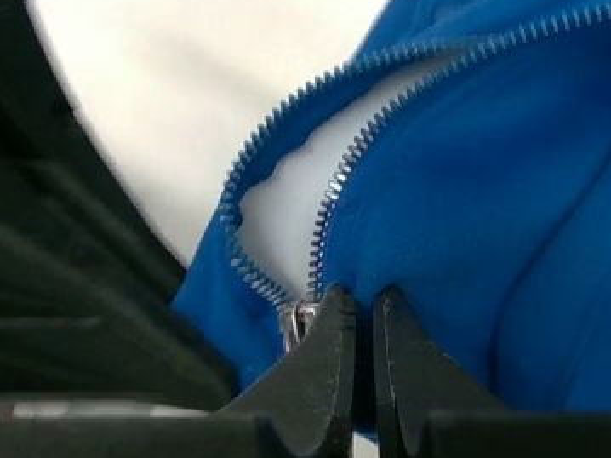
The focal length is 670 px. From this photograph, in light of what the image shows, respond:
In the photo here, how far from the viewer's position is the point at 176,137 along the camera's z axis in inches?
17.42

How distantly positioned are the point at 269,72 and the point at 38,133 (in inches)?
9.90

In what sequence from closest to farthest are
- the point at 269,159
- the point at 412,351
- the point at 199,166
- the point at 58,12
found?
1. the point at 412,351
2. the point at 269,159
3. the point at 199,166
4. the point at 58,12

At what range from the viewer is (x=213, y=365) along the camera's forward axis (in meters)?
0.169

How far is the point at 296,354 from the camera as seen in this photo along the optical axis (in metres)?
0.102

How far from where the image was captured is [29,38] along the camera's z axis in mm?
176

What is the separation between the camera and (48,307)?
169 millimetres

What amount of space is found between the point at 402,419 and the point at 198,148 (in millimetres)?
367

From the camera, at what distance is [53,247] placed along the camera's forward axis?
0.159m

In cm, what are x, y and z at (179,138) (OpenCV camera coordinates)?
(-8.0, -5.9, 44.0)

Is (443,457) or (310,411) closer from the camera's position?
(443,457)

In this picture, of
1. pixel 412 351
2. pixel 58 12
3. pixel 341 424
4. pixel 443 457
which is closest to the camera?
pixel 443 457

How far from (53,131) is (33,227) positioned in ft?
0.094

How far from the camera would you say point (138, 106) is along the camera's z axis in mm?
472

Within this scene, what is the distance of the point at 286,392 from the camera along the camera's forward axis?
0.287 feet

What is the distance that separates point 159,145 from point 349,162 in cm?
31.0

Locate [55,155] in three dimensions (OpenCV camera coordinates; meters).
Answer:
(-0.061, -0.018, 0.171)

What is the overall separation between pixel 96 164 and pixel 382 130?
0.249ft

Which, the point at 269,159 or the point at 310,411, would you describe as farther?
the point at 269,159

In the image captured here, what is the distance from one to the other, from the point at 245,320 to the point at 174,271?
0.074 ft

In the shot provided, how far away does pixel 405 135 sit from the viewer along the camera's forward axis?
162mm

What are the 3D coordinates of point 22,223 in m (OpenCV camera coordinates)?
(-0.063, -0.001, 0.157)

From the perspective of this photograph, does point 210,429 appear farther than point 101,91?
No
